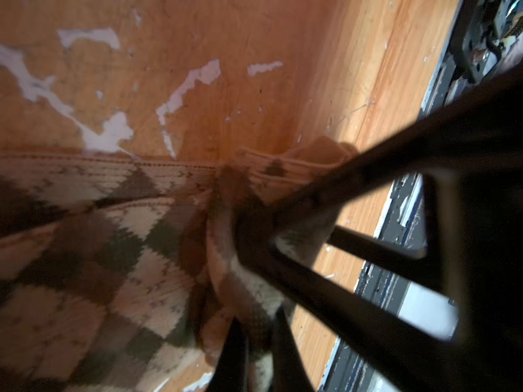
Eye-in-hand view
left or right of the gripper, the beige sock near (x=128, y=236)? Left
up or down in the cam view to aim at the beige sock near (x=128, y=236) Up
